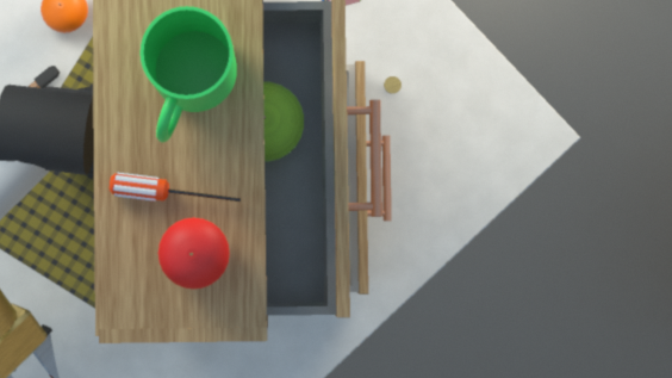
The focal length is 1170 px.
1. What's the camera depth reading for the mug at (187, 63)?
1.07 m
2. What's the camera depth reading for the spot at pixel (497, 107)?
1.63 m
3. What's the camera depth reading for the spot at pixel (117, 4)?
1.07 m
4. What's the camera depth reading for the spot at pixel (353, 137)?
1.53 m
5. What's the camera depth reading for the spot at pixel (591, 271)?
2.38 m
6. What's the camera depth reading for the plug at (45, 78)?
1.59 m
